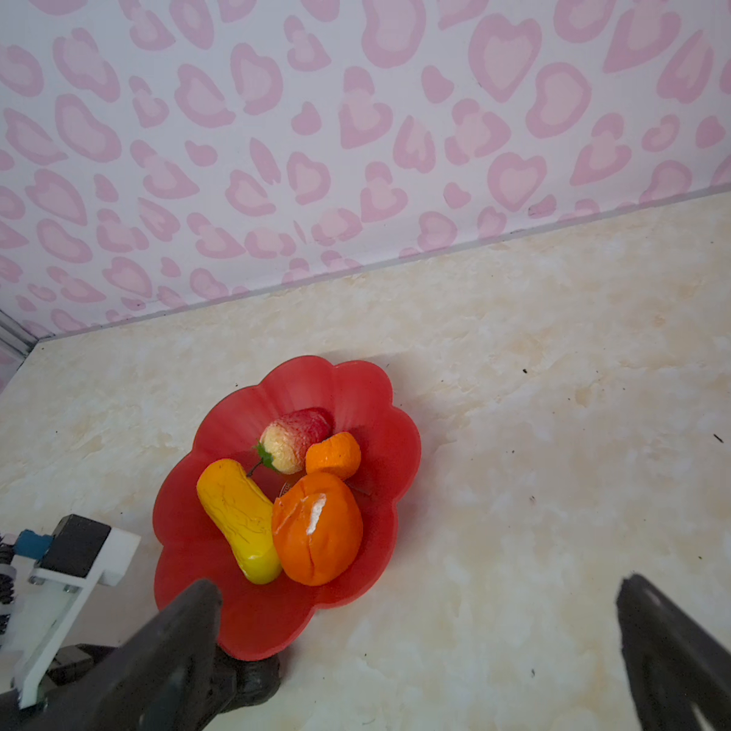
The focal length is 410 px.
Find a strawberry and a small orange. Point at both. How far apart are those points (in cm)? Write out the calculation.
Strawberry: pixel (302, 427), depth ≈ 40.8 cm
Small orange: pixel (334, 455), depth ≈ 36.8 cm
Difference across the image ≈ 4.3 cm
Depth difference = 40.8 - 36.8 = 4.0 cm
Distance = sqrt(difference across the image^2 + depth difference^2) = sqrt(4.3^2 + 4.0^2) = 5.9 cm
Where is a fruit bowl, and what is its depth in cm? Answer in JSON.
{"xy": [265, 617], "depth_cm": 31.0}
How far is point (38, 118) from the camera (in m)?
0.490
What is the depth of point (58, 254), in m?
0.631
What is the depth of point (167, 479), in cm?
39.4
